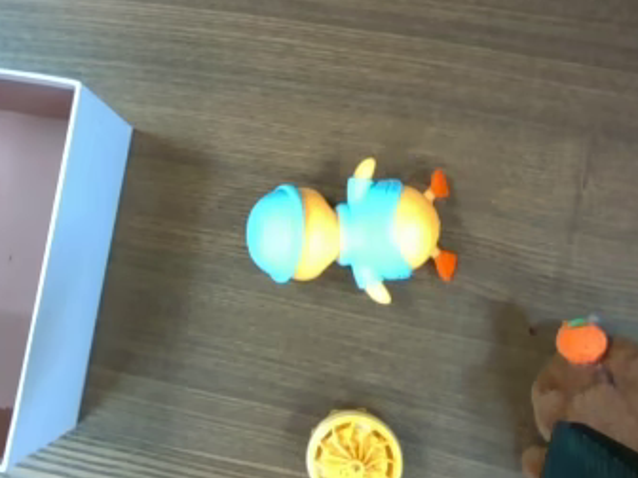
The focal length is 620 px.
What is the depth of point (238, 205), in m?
0.38
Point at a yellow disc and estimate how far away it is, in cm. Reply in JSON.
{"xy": [356, 463], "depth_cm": 33.2}
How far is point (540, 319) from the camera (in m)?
0.35
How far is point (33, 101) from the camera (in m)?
0.36
